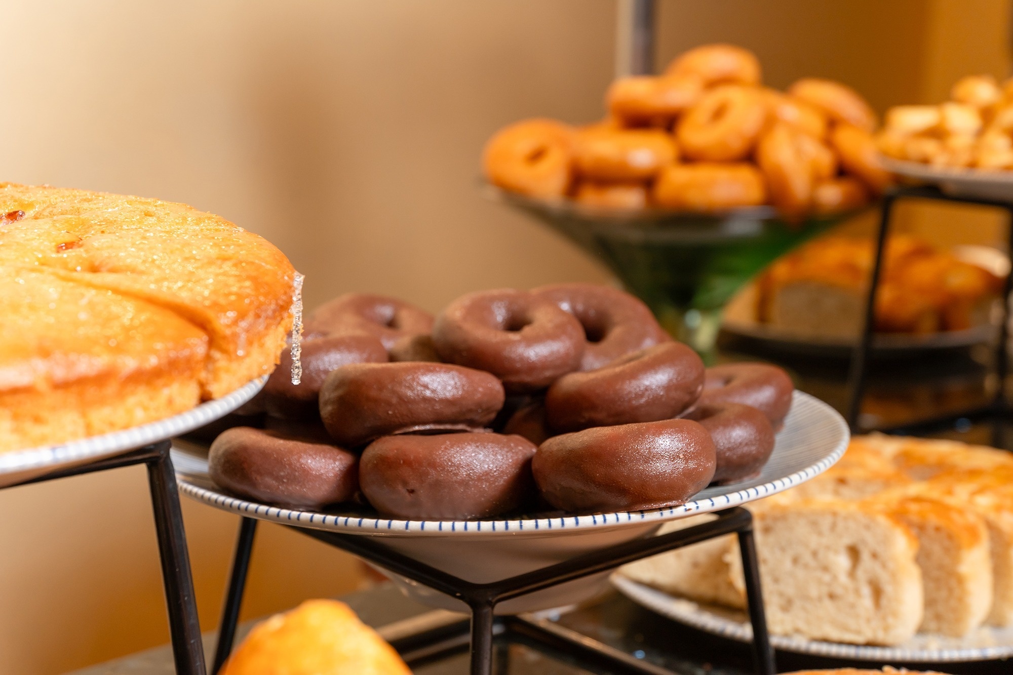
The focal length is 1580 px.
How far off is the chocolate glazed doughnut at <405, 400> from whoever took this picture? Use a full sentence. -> In camera coordinates, the chocolate glazed doughnut at <405, 400> has a depth of 67.7 centimetres.
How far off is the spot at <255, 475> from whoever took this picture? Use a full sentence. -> In camera coordinates, the spot at <255, 475> has a depth of 67.6 centimetres.
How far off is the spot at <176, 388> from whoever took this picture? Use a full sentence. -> In camera coordinates, the spot at <176, 388> has a depth of 57.5 centimetres.
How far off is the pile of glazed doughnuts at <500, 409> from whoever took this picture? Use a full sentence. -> In camera coordinates, the pile of glazed doughnuts at <500, 409> has a depth of 73.6 centimetres.
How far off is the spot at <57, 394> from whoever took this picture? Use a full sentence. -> In camera coordinates, the spot at <57, 394> has a depth of 54.9 centimetres.
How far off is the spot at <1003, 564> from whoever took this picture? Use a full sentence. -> In camera coordinates, the spot at <1003, 564> has a depth of 97.2 centimetres.
